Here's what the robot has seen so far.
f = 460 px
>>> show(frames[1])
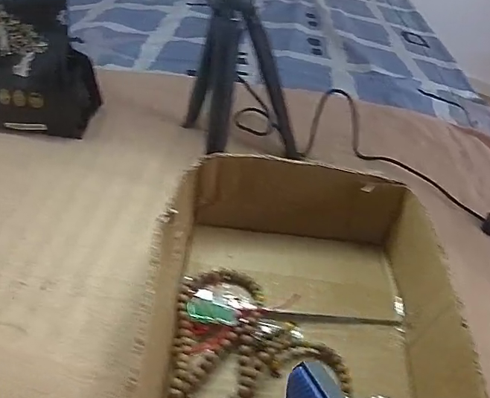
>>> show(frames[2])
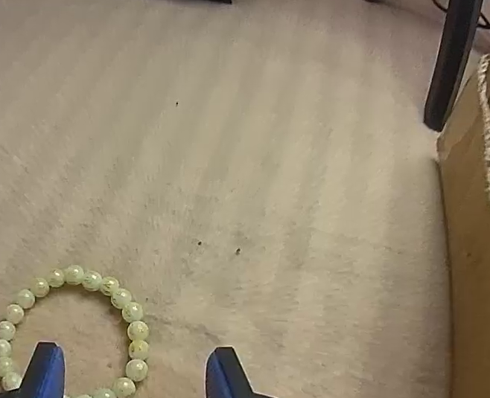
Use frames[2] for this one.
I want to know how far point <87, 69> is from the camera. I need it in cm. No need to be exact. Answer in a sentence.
Point <87, 69> sits about 25cm away.
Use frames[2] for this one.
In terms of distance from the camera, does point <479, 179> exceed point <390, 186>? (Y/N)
N
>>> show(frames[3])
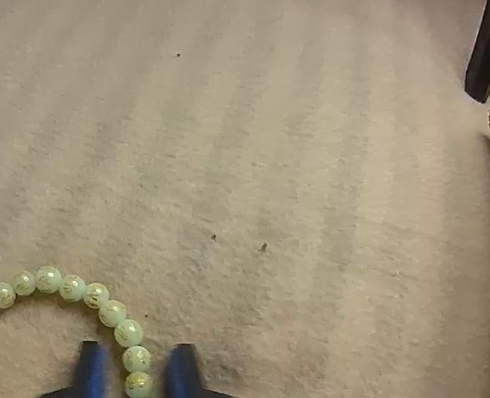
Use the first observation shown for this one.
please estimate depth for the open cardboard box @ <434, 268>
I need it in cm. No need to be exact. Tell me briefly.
28cm.
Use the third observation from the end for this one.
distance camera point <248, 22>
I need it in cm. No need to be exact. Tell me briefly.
35cm from the camera.
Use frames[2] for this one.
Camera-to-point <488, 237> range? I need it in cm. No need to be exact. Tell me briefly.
Approximately 14cm.
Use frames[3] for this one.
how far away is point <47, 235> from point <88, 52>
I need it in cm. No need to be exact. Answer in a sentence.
That's roughly 9cm.
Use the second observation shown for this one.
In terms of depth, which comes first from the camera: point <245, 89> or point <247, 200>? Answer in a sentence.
It's point <247, 200>.
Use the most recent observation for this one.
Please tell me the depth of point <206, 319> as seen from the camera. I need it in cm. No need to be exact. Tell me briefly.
About 12cm from the camera.
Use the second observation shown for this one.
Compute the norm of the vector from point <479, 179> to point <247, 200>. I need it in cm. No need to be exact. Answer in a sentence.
The distance is about 10cm.
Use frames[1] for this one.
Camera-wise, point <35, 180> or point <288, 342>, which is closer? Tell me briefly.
Closer: point <288, 342>
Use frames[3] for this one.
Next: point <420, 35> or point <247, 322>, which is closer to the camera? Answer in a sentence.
I'd say point <247, 322>.
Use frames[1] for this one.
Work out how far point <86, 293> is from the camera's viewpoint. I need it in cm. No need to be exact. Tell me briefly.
Estimated at 29cm.
